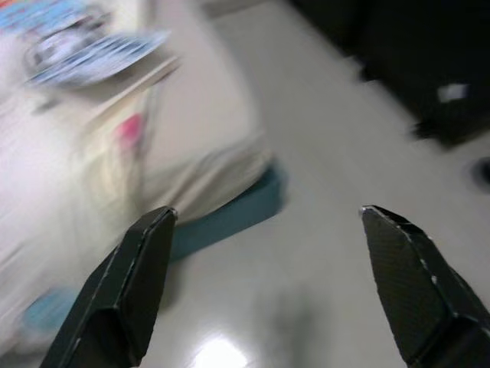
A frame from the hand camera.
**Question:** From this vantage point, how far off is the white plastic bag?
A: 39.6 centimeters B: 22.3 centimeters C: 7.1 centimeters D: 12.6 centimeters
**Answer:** A

